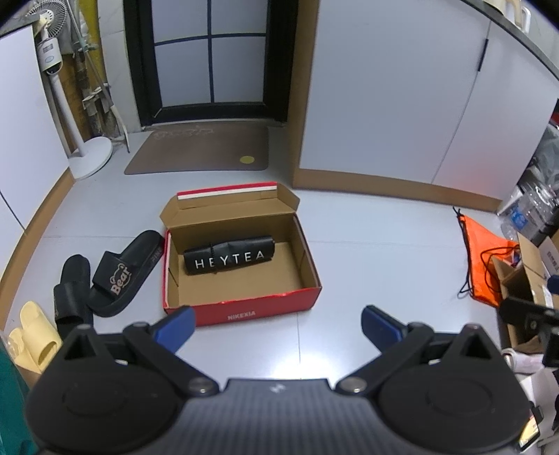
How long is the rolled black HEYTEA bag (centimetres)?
20.7 cm
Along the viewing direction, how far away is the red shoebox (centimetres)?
47.7 cm
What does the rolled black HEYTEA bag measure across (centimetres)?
6.2 cm
